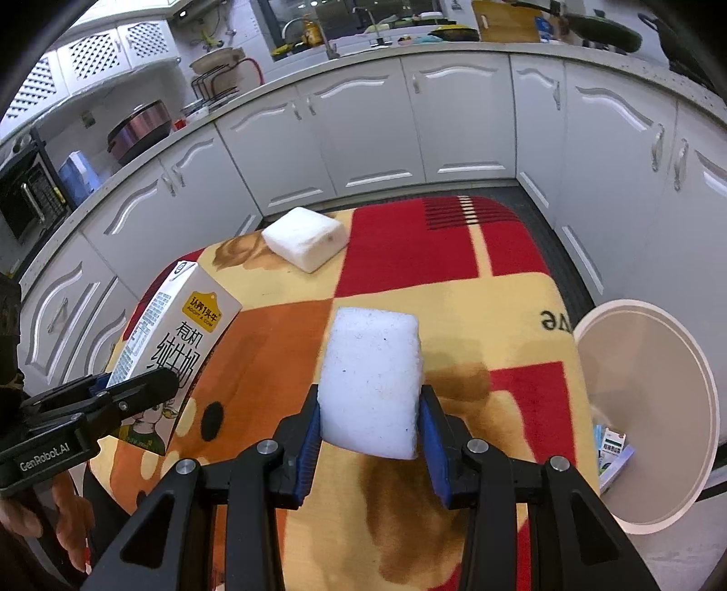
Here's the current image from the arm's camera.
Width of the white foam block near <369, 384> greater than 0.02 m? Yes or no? Yes
